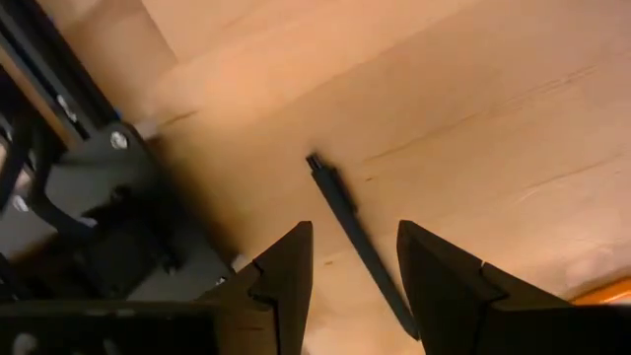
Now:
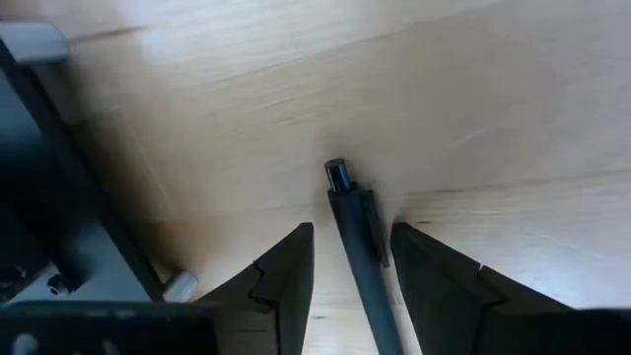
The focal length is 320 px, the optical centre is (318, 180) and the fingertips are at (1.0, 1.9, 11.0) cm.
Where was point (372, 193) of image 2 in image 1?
[336, 169]
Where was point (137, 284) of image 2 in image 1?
[220, 262]
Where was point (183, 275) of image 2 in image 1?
[238, 257]
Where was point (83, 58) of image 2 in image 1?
[166, 134]
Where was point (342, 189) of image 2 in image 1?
[318, 169]
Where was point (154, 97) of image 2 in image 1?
[206, 144]
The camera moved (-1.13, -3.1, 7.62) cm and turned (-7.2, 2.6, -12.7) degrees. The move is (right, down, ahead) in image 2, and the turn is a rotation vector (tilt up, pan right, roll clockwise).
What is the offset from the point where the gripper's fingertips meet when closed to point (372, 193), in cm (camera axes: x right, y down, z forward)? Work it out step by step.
Same point in image 1: (336, 169)
Lens distortion: small
Corrected for the turn = (336, 169) rotated by (7.2, -2.6, 12.7) degrees = (328, 131)
Shift in y = 131 − 193 = -62 px
Pixels from centre = 131 − 180 = -49 px
Depth = (focal length × move down − pixels from centre × move ahead) / shift = (320 × (-3.1) − (-49) × 7.62) / (-62) = (-992 − (-373.38)) / (-62) = -618.62 / (-62) = 10.0 cm
Right of the camera = (x − centre x) × depth / focal length = (372 − 318) × 10.0 / 320 = 1.7 cm
Down from the camera = (y − centre y) × depth / focal length = (193 − 180) × 10.0 / 320 = 0.4 cm
Offset = (right, down, depth) − fingertips = (1.7, 0.4, 10.0) − (1.0, 1.9, 11.0) = (0.7, -1.5, -1.0) cm
Would closing now pinch that exact spot? maybe
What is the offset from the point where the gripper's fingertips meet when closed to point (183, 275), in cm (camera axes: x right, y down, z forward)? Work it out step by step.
Same point in image 1: (238, 257)
Lens distortion: small
Corrected for the turn = (238, 257) rotated by (7.2, -2.6, 12.7) degrees = (214, 196)
Shift in y = 196 − 275 = -79 px
Pixels from centre = 196 − 180 = 16 px
Depth = (focal length × move down − pixels from centre × move ahead) / shift = (320 × (-3.1) − 16 × 7.62) / (-79) = (-992 − 121.92) / (-79) = -1113.92 / (-79) = 14.1 cm
Right of the camera = (x − centre x) × depth / focal length = (183 − 318) × 14.1 / 320 = -5.9 cm
Down from the camera = (y − centre y) × depth / focal length = (275 − 180) × 14.1 / 320 = 4.2 cm
Offset = (right, down, depth) − fingertips = (-5.9, 4.2, 14.1) − (1.0, 1.9, 11.0) = (-6.9, 2.3, 3.1) cm
Would closing now pinch that exact spot? no
